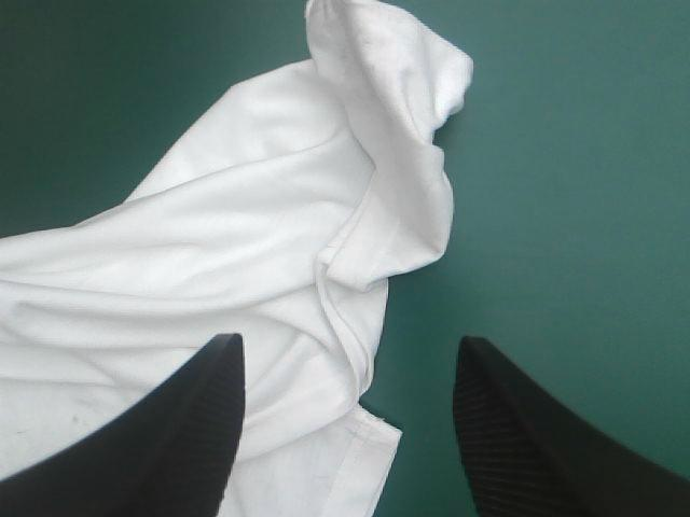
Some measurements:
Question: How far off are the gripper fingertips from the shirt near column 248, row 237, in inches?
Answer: Approx. 7.5 inches

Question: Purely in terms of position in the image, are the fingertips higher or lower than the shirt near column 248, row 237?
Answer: Lower

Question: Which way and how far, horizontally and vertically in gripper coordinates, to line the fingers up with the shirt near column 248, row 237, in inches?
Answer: Left 2.2 inches; down 1.4 inches

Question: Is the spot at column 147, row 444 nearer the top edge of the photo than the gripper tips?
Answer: No

